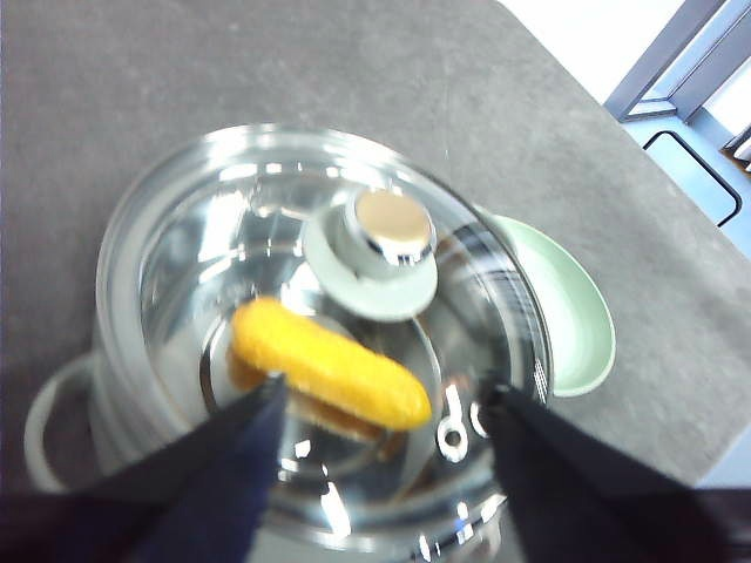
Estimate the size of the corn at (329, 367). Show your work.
Actual span ≈ 13.3 cm
Endpoints: (233, 317), (428, 418)
Span in the image = √((428 - 233)² + (418 - 317)²) = 220 px
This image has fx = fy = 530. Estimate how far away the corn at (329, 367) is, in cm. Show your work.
Depth = focal length × actual span / span in the image = 530 × 13.3 / 220 = 32.0 cm
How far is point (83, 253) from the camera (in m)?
0.389
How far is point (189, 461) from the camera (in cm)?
8.8
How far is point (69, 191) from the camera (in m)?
0.414
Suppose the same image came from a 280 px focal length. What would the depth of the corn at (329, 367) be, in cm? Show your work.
Depth = focal length × actual span / span in the image = 280 × 13.3 / 220 = 16.9 cm
